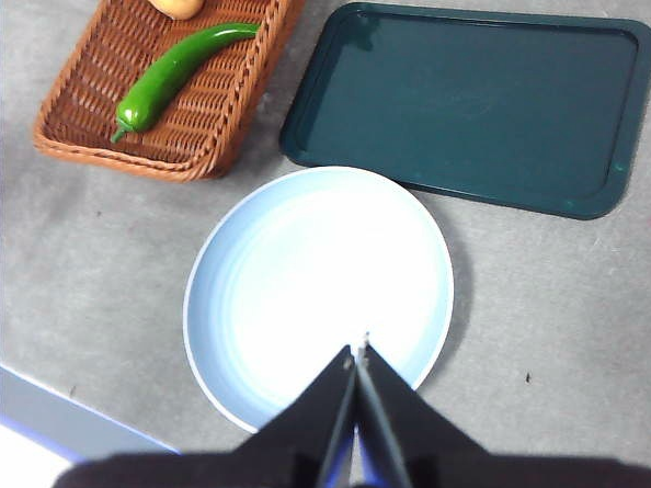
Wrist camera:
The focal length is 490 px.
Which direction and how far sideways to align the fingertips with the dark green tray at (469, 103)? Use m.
0.087 m to the right
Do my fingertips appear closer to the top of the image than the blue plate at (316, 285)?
no
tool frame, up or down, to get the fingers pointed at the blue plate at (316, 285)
down
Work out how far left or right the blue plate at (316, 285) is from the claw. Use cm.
3.2 cm to the left
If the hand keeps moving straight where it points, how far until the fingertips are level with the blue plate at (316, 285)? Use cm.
23.8 cm
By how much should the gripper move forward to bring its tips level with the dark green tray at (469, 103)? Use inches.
11.8 in
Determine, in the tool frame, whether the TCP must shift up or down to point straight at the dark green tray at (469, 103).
up
